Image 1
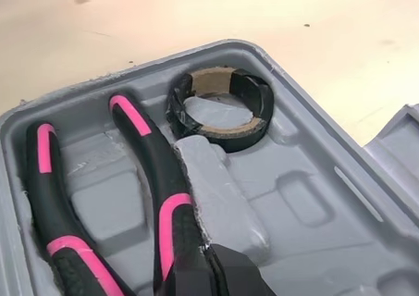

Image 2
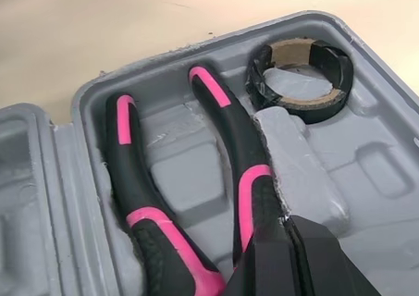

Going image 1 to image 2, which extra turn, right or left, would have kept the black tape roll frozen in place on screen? right
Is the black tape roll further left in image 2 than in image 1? no
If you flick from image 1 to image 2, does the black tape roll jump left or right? right
